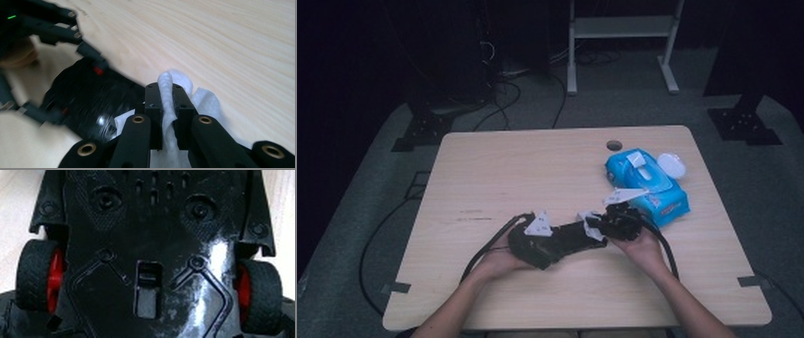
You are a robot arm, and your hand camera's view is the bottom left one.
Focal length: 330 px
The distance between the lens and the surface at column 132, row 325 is 7.0 cm.
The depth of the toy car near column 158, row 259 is 7.8 cm.
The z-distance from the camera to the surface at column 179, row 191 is 8.8 cm.
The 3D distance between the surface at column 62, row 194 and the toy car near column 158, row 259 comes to 3.1 cm.
